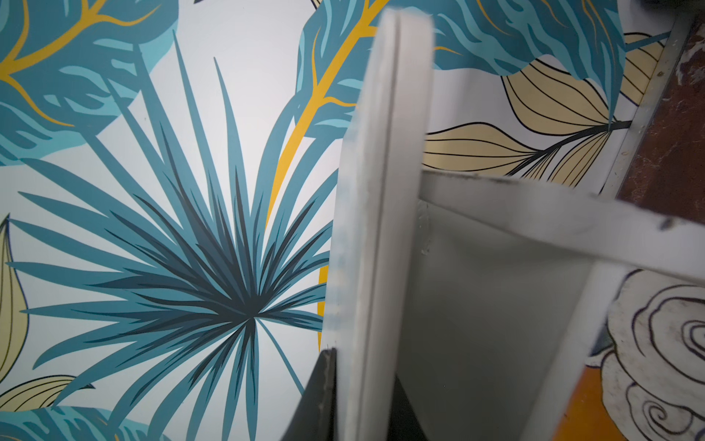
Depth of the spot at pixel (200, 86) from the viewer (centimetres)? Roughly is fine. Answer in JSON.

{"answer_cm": 28}

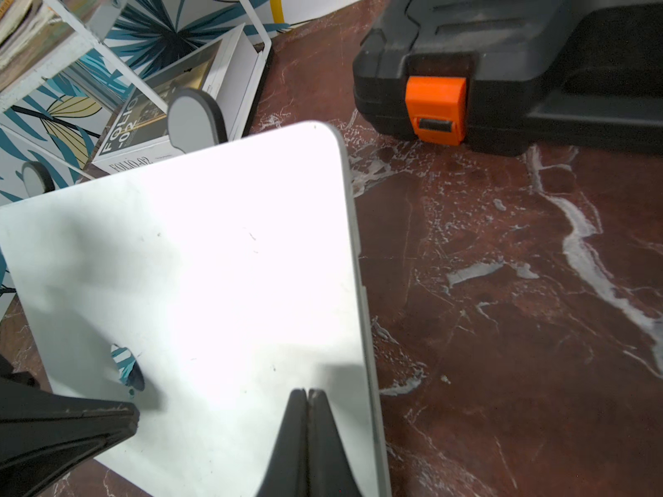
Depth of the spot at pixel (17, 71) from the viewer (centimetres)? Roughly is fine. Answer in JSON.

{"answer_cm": 24}

